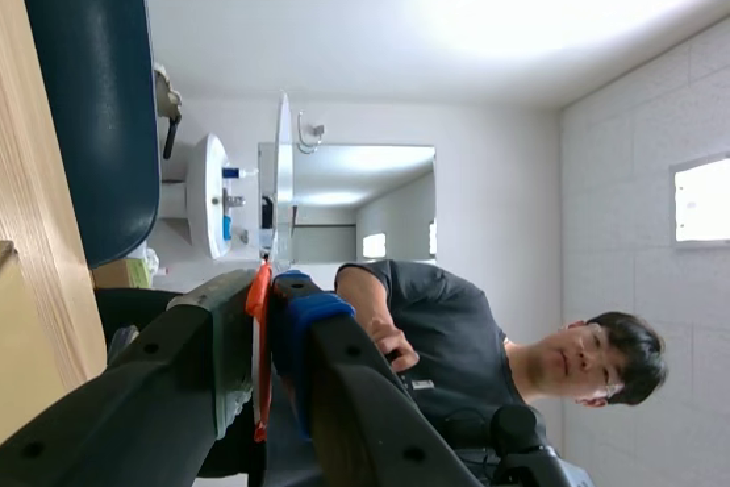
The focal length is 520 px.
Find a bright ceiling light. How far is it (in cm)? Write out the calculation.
Location: (483, 9)
Opposite edges: (414, 10), (670, 10)
Size in pixels = 670 - 414 = 256 px
True size ≈ 84.2 cm
Depth = focal length × true size / size in pixels = 520 × 84.2 / 256 = 171.0 cm
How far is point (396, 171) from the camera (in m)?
2.834
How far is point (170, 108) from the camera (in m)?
2.239
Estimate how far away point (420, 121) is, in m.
2.584
